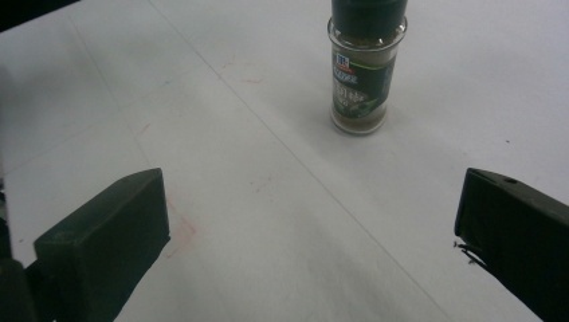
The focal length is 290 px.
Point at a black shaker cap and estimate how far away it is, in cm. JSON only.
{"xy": [364, 18], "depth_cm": 13.7}
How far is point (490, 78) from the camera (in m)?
0.223
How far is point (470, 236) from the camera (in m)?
0.085
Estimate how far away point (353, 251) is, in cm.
17.0
